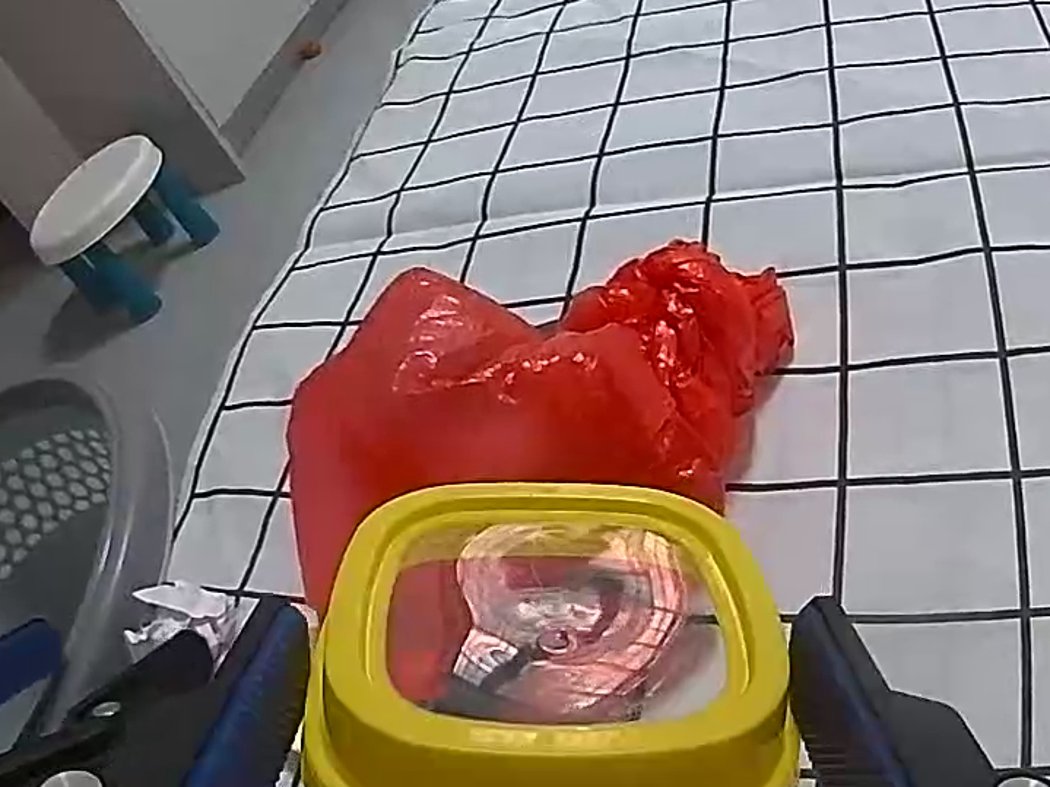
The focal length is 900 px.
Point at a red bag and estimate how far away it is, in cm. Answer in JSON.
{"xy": [643, 392], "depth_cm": 19.3}
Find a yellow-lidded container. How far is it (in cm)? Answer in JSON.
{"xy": [545, 694], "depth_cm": 11.2}
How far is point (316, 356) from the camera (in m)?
0.34
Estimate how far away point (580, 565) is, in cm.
13.1
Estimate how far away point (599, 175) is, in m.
0.34
